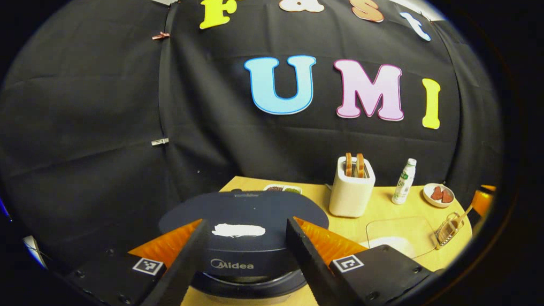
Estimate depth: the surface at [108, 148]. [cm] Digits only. 49.8
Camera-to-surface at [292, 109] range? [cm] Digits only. 76.7
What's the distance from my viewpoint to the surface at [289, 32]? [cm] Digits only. 64.0
